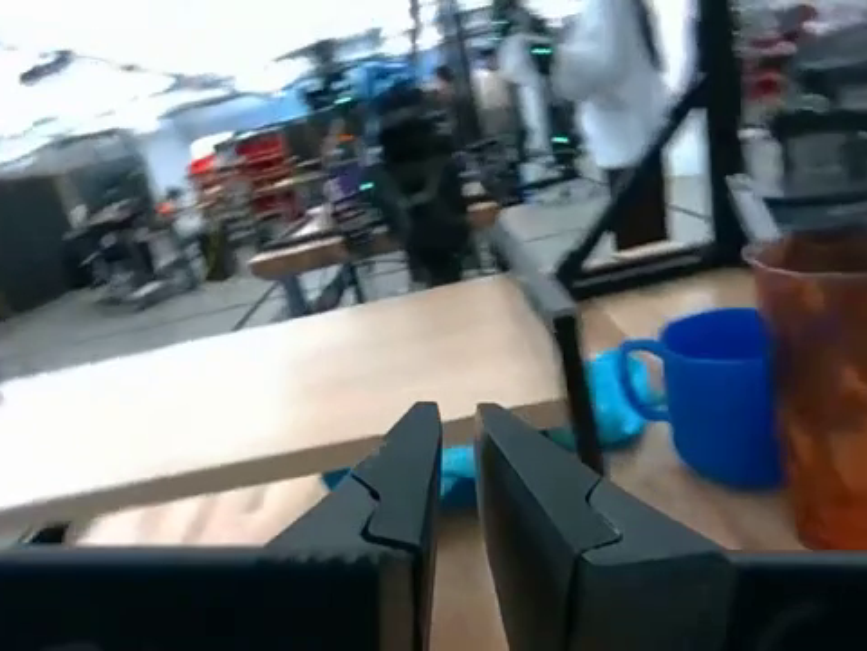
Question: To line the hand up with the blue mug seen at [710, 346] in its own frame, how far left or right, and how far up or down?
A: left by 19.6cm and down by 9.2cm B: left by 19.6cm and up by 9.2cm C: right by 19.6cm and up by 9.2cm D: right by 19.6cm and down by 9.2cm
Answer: D

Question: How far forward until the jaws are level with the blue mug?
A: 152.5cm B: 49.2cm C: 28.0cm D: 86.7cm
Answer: C

